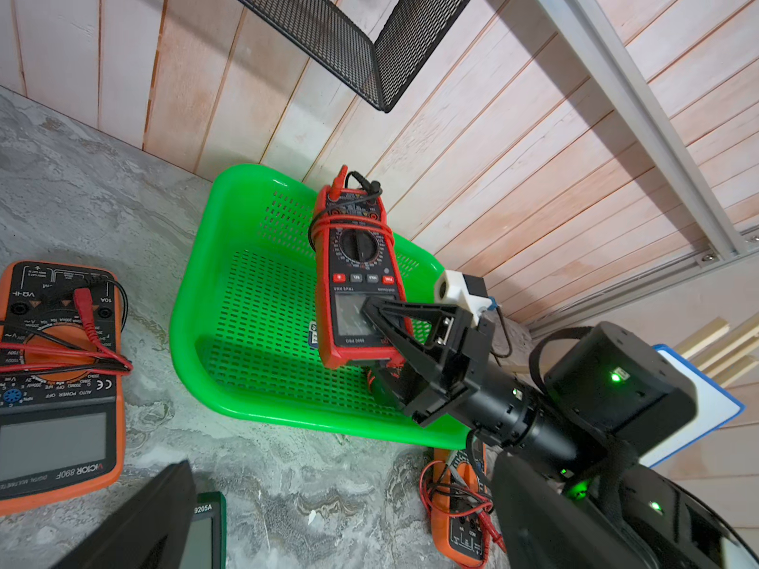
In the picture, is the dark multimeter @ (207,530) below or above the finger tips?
Below.

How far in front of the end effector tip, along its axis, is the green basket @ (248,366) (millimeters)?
220 millimeters.

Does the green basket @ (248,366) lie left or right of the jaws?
Left.

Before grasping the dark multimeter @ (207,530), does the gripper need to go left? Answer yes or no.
Yes.

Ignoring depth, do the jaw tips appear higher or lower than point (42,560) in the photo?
Higher.

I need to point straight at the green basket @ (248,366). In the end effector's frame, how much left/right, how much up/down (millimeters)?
105 millimeters to the left / 143 millimeters down.

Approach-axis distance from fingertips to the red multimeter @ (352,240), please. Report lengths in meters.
0.217 meters.

